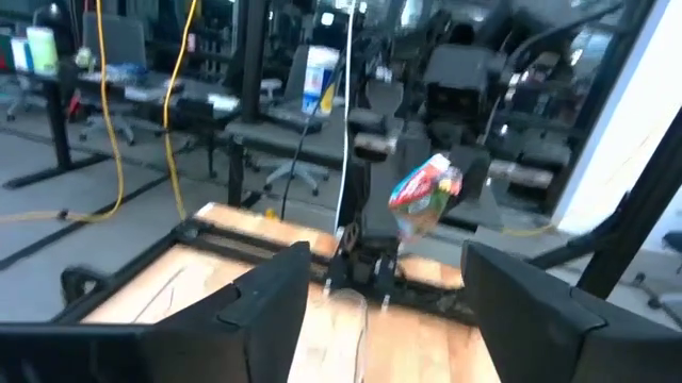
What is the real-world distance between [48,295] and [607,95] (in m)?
3.996

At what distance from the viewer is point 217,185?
2.827m

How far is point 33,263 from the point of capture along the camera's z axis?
170.6cm

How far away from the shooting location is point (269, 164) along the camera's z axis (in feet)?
10.979

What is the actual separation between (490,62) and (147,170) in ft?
10.220

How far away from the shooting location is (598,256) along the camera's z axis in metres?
0.521

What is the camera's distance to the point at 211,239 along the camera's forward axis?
69.5 centimetres

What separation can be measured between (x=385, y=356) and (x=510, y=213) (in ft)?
11.004

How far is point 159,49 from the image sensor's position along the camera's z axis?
349.6cm

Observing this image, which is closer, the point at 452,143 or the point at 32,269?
the point at 452,143

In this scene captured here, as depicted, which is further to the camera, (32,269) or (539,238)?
(539,238)

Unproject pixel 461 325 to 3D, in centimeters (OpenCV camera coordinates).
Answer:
(21.1, 23.4, 61.6)

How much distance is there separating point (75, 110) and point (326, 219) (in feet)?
9.511

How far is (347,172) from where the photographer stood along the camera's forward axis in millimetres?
891

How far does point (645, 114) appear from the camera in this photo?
266.6 cm

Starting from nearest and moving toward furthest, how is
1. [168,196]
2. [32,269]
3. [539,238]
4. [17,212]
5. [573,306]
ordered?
[573,306] → [32,269] → [17,212] → [168,196] → [539,238]

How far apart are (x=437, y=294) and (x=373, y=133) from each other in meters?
0.417

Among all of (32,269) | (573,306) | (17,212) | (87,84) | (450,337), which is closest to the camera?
(573,306)

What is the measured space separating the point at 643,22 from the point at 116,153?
14.339 feet

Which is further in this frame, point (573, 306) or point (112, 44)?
point (112, 44)

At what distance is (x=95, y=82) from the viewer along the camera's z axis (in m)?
1.852

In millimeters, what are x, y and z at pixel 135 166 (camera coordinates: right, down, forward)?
(-1761, -239, 2894)

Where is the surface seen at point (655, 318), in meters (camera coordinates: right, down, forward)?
(2.043, 0.813, 2.238)
